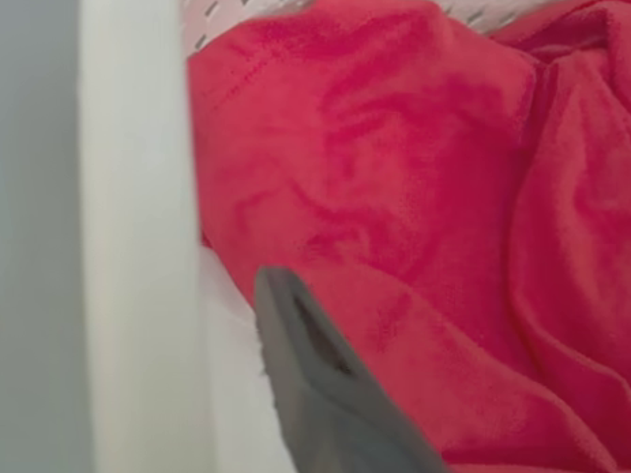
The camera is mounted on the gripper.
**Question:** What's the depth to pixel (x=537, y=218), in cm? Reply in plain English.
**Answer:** Depth: 23.8 centimetres.

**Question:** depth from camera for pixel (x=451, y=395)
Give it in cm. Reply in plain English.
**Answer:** Roughly 21.4 centimetres.

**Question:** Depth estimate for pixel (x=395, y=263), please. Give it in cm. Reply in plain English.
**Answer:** It's roughly 23.5 centimetres from the lens.

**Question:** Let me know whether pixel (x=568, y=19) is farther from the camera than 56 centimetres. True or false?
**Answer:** False.

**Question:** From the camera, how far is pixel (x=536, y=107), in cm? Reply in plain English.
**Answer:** I'd estimate 24.7 centimetres.

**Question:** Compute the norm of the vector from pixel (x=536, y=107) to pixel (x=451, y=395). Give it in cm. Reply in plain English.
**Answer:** Around 10.0 centimetres.

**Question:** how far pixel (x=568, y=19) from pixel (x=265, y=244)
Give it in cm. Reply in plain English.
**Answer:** approx 12.8 centimetres

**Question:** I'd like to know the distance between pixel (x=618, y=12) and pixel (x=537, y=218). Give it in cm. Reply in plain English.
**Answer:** roughly 7.1 centimetres

